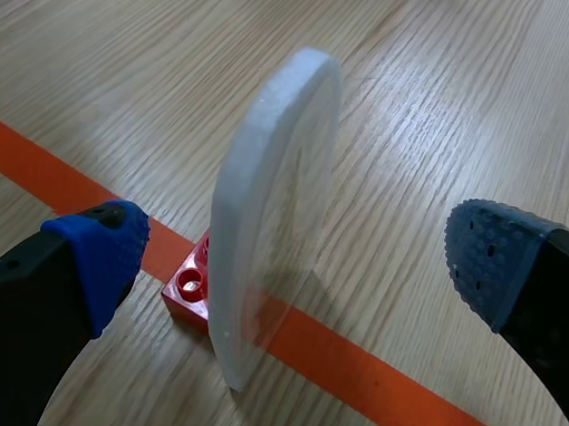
Input: Which lies at a shorter distance from the camera: the spot at column 5, row 17 or the red brick at column 189, row 288?
[A] the spot at column 5, row 17
[B] the red brick at column 189, row 288
Output: [B] the red brick at column 189, row 288
Input: Give an estimate of the distance between the spot at column 29, row 209 and the red brick at column 189, row 288.
[A] 8.2cm
[B] 14.2cm
[C] 2.8cm
[D] 4.8cm
Output: [A] 8.2cm
Input: State how much farther from the camera the spot at column 290, row 398 is than the spot at column 16, row 316.
[A] 11.2cm
[B] 5.1cm
[C] 3.4cm
[D] 7.6cm
Output: [D] 7.6cm
Input: I'd like to know the distance between the spot at column 450, row 95 and the spot at column 379, row 252.
[A] 10.7cm
[B] 3.9cm
[C] 6.4cm
Output: [A] 10.7cm
Input: closest to cam between the spot at column 450, row 95 and the spot at column 29, row 209?
[A] the spot at column 29, row 209
[B] the spot at column 450, row 95
Output: [A] the spot at column 29, row 209
Input: Between the spot at column 290, row 398 and the spot at column 194, row 51, how far is it?
[A] 2.2cm
[B] 9.0cm
[C] 18.0cm
[D] 4.5cm
Output: [C] 18.0cm
Input: Compared with the spot at column 194, row 51, is the spot at column 379, row 252 closer to the camera?
[A] Yes
[B] No
Output: [A] Yes
Input: So how far is the spot at column 16, row 316 from the spot at column 5, row 17?
[A] 97.1cm
[B] 37.6cm
[C] 23.4cm
[D] 60.4cm
Output: [C] 23.4cm
